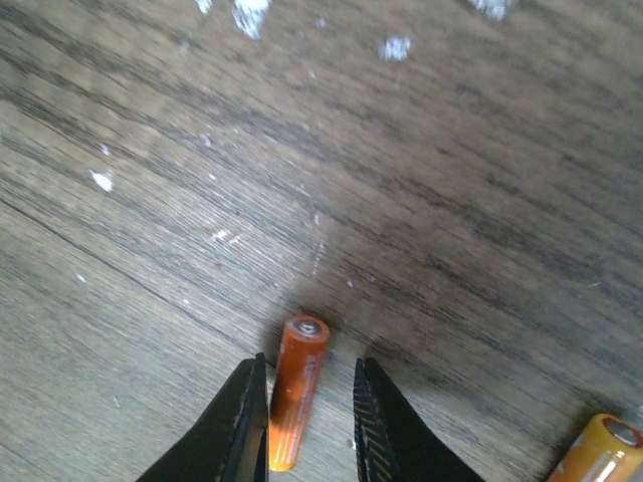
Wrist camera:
Could you tell me how far apart pixel (270, 245) and pixel (603, 97) really are? I need it in centimeters. About 7.0 centimetres
What's the range from the camera to pixel (570, 417)? I need it in centimeters. About 8.9 centimetres
For the log: distance between pixel (530, 95) and pixel (570, 417)? I need it in centimeters. About 7.2 centimetres
How far off is pixel (483, 383) from whoever took this picture? I need it in centimeters. About 9.1 centimetres
